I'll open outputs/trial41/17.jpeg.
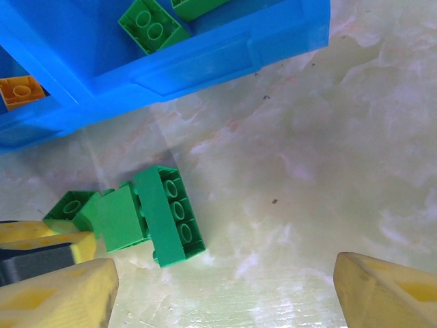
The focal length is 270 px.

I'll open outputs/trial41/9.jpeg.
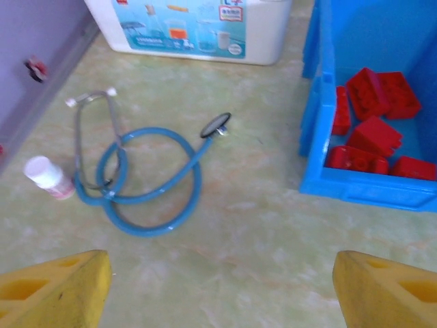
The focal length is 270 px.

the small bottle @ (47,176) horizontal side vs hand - left
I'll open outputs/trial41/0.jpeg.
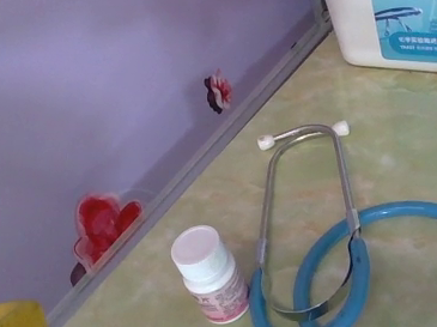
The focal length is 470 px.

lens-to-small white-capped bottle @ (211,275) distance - 23.0 cm
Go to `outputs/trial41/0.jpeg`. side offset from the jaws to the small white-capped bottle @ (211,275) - left 3.4 cm
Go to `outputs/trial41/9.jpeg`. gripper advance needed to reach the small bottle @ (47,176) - 15.8 cm
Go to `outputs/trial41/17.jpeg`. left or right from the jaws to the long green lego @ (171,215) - left
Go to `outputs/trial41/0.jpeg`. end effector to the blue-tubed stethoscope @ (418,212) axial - 15.2 cm
